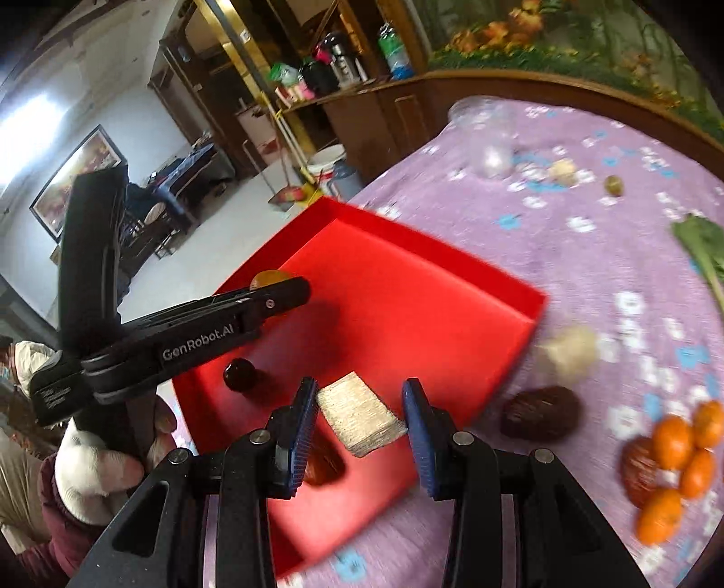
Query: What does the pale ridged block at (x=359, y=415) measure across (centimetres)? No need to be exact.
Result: Approximately 2 centimetres.
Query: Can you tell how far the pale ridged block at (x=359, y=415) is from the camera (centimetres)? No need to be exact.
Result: Approximately 10 centimetres.
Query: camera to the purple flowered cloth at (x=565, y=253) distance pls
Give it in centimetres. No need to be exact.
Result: Approximately 18 centimetres.
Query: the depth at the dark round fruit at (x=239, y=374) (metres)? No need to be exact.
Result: Approximately 0.20 metres.
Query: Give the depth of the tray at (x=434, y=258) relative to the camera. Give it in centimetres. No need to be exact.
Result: Approximately 21 centimetres.
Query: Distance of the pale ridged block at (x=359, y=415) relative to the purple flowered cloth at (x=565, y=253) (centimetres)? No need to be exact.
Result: Approximately 21 centimetres.
